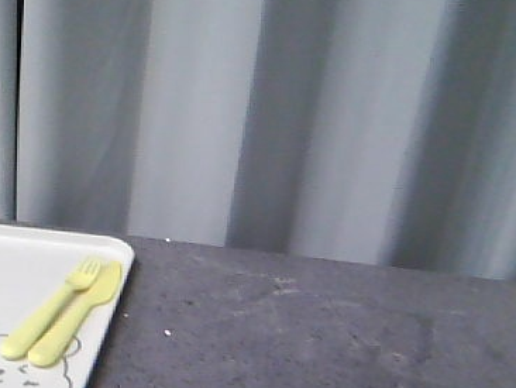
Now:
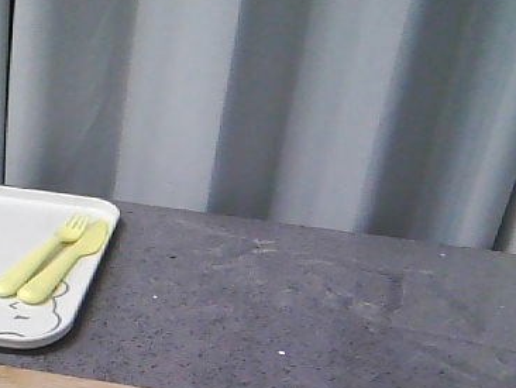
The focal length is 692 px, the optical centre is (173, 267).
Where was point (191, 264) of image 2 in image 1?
[208, 310]
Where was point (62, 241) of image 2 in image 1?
[74, 290]
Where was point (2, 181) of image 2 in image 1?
[13, 217]
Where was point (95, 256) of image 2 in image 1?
[108, 305]
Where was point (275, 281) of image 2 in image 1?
[297, 328]
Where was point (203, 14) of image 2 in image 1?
[217, 44]
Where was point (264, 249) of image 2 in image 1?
[285, 289]
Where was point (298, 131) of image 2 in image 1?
[318, 160]
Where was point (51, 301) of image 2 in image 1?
[62, 362]
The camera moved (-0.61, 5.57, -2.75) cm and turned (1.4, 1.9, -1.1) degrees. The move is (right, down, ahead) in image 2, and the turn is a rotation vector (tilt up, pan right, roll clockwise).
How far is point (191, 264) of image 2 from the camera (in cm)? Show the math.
Match in image 1: (208, 310)
Lens distortion: small
With the camera's turn undone = (208, 310) rotated by (-1.4, -1.9, 1.1) degrees = (184, 327)
Parallax in y = 327 - 264 = 63 px
Pixels from centre = 327 - 267 = 60 px
Depth = (focal length * move down - pixels from centre * move ahead) / parallax = (692 * 5.57 - 60 * (-2.75)) / 63 = (3854.44 - (-165)) / 63 = 4019.44 / 63 = 63.8 cm
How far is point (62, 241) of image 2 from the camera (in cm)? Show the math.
Match in image 1: (74, 290)
Lens distortion: small
With the camera's turn undone = (74, 290) rotated by (-1.4, -1.9, 1.1) degrees = (50, 305)
Parallax in y = 305 - 241 = 64 px
Pixels from centre = 305 - 267 = 38 px
Depth = (focal length * move down - pixels from centre * move ahead) / parallax = (692 * 5.57 - 38 * (-2.75)) / 64 = (3854.44 - (-104.5)) / 64 = 3958.94 / 64 = 61.9 cm
